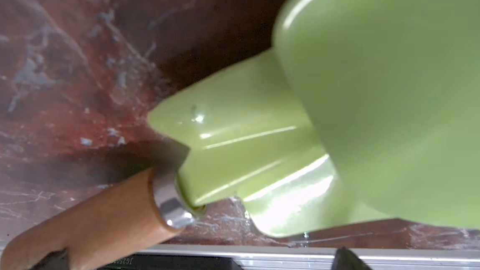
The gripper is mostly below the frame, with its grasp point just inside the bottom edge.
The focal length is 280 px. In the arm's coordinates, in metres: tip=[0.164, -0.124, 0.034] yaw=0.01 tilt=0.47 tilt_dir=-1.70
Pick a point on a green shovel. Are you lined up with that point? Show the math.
Green shovel: at (233, 156)
Spot straight below the gripper: (204, 185)
Offset right in the picture ≈ 0.008 m
Offset up in the picture ≈ 0.038 m
Picture right, in the arm's axes = (cos(yaw), sin(yaw)) = (cos(0.01), sin(0.01)) = (1.000, 0.010)
Picture up, in the arm's axes = (-sin(yaw), cos(yaw)) = (-0.010, 1.000)
Move = offset right * picture right + offset up * picture up = 0.008 * (1.000, 0.010) + 0.038 * (-0.010, 1.000) = (0.008, 0.038) m
New position = tip + move = (0.164, -0.124) + (0.008, 0.038) = (0.172, -0.086) m
Distance to move = sqrt(0.008^2 + 0.038^2) = 0.039 m
Lined up (within 0.02 m)? 0.039 >= 0.02, so no
